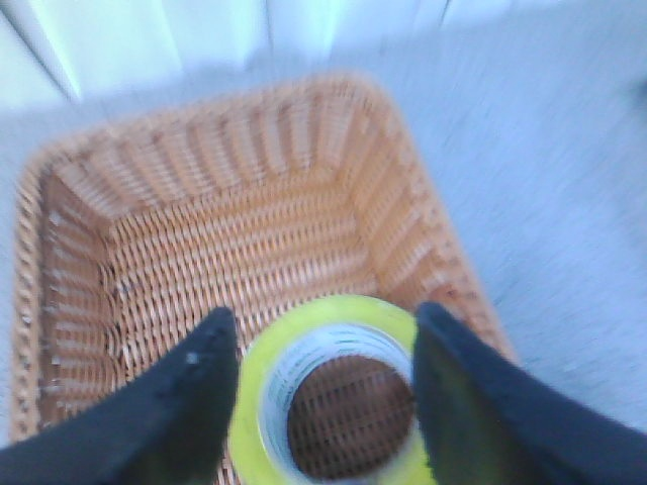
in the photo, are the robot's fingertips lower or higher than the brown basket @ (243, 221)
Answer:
Lower
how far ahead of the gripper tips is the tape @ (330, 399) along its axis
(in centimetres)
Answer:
13.6 centimetres
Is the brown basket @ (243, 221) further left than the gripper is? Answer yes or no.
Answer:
Yes
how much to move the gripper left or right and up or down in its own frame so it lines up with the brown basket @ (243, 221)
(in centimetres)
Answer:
5.3 centimetres left and 5.0 centimetres down
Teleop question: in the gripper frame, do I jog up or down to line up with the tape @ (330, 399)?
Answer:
Down
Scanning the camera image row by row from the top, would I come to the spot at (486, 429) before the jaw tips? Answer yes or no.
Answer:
No
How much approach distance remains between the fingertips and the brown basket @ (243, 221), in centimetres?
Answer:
23.0 centimetres
